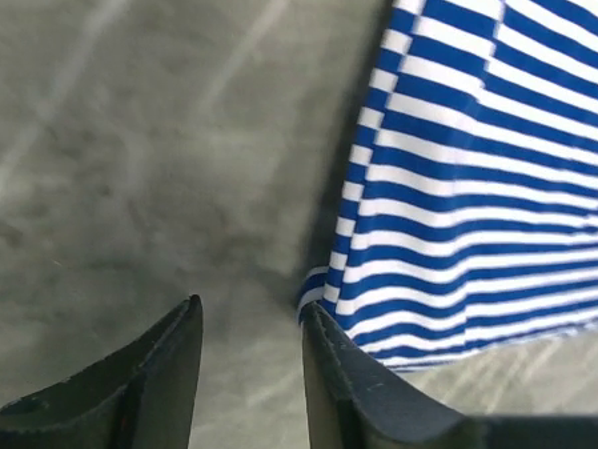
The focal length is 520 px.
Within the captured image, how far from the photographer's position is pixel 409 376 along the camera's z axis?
233 mm

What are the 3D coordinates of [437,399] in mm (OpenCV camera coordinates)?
(68, 86, 256)

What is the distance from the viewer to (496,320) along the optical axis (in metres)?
0.241

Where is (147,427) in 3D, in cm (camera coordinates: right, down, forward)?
(-2.5, 3.4, 8.4)

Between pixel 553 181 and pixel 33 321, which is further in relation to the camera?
pixel 553 181

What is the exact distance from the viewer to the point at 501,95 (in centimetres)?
18.0

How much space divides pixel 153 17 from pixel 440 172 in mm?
101

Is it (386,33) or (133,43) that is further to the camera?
(386,33)

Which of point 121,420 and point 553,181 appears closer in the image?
point 121,420

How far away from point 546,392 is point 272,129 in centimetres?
27.6

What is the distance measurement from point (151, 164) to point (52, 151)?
2.3 cm

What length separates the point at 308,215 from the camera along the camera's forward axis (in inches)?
6.37

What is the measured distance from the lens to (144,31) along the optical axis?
0.114 metres

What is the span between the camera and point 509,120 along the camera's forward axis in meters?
0.187

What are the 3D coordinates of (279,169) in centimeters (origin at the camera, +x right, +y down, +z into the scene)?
(-0.6, -1.5, 14.9)

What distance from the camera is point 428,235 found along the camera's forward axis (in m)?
0.186

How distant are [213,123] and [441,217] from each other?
0.297 feet

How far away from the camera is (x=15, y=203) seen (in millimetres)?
115

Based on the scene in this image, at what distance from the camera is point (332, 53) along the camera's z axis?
141 mm

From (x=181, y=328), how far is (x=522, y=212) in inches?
6.16

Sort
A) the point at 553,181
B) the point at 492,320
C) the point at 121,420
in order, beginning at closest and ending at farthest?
the point at 121,420
the point at 553,181
the point at 492,320

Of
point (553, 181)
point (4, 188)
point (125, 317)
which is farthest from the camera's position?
point (553, 181)
